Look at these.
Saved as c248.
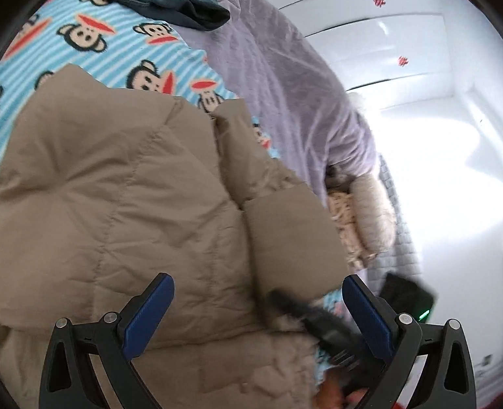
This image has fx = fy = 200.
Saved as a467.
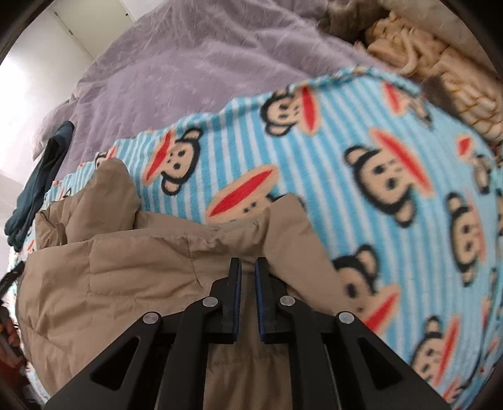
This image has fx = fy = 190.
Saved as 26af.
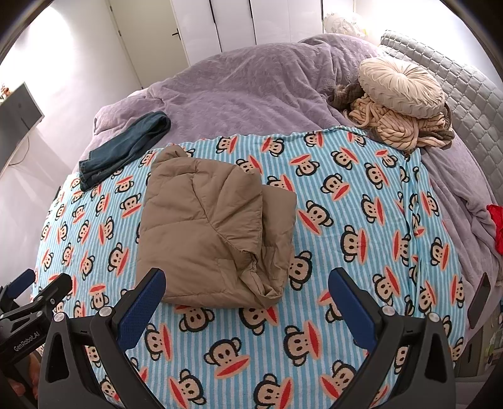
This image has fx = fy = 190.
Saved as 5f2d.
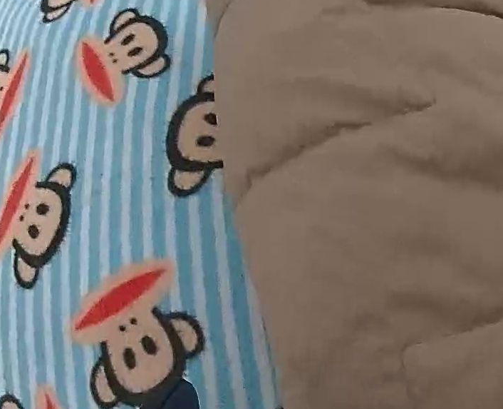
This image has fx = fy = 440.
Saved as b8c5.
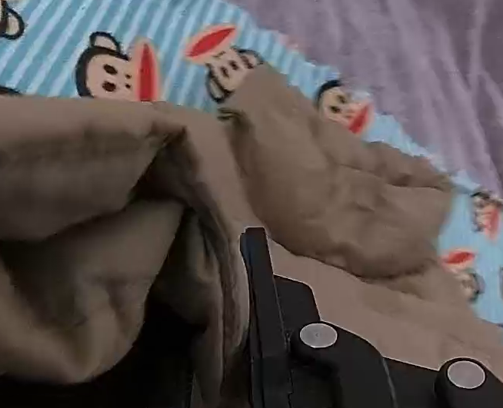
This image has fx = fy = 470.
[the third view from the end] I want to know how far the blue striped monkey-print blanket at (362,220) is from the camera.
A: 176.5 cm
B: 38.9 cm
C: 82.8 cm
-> B
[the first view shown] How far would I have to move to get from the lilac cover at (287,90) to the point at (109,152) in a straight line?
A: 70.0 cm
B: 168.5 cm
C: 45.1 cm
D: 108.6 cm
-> A
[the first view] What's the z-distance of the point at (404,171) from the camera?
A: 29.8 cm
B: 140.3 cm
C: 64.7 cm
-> B
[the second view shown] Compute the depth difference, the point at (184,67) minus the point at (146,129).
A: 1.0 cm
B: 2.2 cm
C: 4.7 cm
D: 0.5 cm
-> C
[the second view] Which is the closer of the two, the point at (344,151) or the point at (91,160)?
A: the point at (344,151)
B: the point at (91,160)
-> A
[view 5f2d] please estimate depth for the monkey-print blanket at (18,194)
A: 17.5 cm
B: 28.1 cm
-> B
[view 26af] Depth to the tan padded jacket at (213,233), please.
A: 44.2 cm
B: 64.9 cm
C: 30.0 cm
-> C
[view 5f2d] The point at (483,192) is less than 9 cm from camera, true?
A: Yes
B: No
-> B
